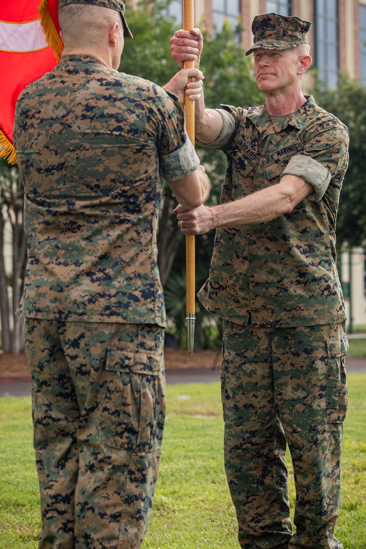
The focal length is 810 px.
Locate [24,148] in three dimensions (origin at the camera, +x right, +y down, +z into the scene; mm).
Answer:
(-641, -509, 3279)

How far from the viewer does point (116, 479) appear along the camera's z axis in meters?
3.10

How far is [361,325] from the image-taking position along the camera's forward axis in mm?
34516

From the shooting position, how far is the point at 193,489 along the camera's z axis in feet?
20.0

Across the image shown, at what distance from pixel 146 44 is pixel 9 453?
1166 centimetres

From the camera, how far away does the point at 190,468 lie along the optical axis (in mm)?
6788

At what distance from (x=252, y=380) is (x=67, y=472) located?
1.15 meters

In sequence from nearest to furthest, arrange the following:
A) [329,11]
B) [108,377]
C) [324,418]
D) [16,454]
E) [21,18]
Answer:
[108,377] < [324,418] < [21,18] < [16,454] < [329,11]

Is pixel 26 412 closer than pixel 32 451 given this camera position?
No

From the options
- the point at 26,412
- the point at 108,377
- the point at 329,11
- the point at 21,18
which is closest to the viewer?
the point at 108,377

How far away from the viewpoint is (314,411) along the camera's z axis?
3.88 metres

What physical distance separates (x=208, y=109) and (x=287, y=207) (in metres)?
0.77

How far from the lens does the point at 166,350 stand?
2014 centimetres

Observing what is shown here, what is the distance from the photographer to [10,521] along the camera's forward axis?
5.31 metres

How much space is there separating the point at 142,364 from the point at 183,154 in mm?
860

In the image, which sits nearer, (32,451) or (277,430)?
(277,430)

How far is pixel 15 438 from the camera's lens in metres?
8.23

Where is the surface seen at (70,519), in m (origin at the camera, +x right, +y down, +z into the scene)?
(-0.44, 0.96, 3.18)

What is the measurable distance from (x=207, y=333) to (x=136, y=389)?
1732 centimetres

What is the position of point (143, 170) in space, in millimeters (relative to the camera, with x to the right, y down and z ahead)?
(-157, -407, 3194)

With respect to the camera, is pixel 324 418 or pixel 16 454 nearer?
pixel 324 418

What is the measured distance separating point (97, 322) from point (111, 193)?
19.9 inches

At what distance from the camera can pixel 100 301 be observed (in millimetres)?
3116
